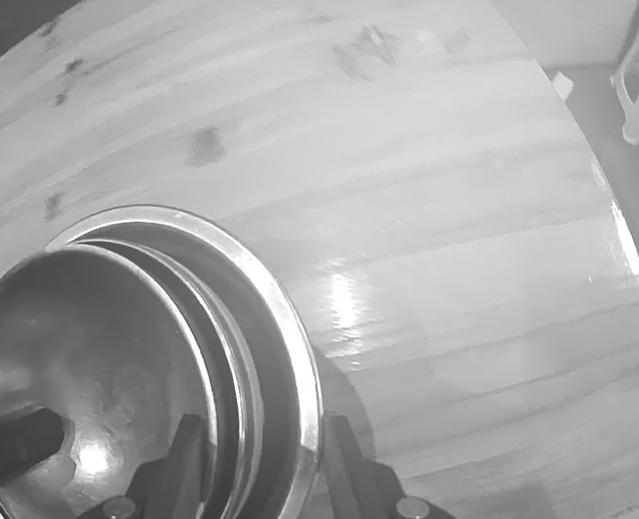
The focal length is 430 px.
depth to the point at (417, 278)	0.22m
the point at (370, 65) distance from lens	0.27m
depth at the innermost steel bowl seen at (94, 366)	0.14m
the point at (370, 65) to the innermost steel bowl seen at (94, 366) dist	0.25m
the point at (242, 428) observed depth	0.11m
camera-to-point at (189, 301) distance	0.12m
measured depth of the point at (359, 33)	0.29m
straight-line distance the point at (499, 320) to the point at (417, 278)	0.05m
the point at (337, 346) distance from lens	0.21m
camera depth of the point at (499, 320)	0.20m
